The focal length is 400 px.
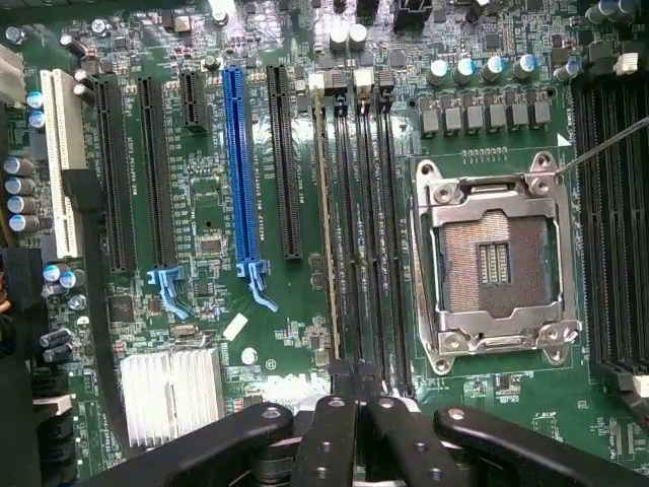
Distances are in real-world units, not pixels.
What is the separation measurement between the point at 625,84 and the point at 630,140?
26 millimetres

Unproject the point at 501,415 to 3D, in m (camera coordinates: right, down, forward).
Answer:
(0.087, 0.082, 0.194)

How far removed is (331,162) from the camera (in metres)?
0.192

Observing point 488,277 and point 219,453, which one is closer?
point 219,453

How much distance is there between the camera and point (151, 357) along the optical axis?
190 mm

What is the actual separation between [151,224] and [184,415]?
0.301ft

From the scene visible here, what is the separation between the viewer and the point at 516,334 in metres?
0.189

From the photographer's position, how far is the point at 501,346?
18.9 centimetres

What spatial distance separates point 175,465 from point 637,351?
0.695 feet

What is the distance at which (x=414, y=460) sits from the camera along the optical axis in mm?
80

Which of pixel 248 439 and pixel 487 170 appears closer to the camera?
pixel 248 439

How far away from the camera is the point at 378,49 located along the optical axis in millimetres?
192

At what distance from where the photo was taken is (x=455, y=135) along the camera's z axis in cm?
19.1

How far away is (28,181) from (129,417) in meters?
0.125

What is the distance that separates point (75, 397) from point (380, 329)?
15.6 centimetres

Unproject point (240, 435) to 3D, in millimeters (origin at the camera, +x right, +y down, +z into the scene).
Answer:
(-19, 42, 89)

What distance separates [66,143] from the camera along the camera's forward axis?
0.593ft

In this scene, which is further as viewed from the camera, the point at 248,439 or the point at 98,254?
the point at 98,254

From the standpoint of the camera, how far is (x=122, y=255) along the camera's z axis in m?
0.188

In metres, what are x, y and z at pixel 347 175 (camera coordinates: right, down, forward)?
(0.011, -0.035, 0.191)

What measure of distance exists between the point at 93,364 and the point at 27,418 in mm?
33
